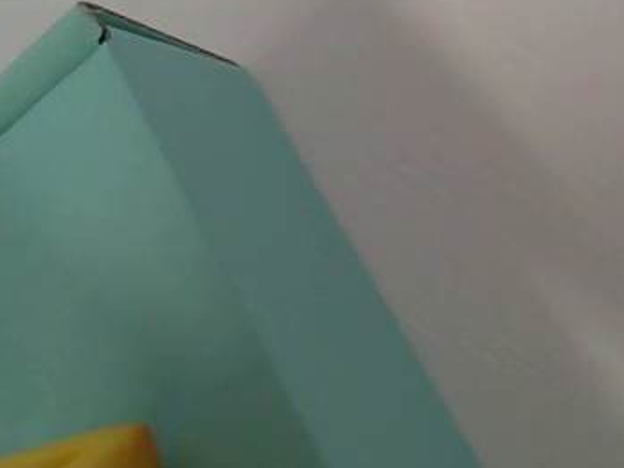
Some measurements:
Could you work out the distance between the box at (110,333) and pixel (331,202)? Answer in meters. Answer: It's about 0.050 m.
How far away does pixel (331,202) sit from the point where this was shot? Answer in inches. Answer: Roughly 5.2 in from the viewpoint.
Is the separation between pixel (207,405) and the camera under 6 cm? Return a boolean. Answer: False
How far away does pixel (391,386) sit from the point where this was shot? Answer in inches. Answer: 4.4 in, roughly.
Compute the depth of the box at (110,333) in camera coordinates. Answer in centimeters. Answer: I'd say 9.7 cm.
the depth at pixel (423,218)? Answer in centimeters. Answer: 12.3 cm, roughly.
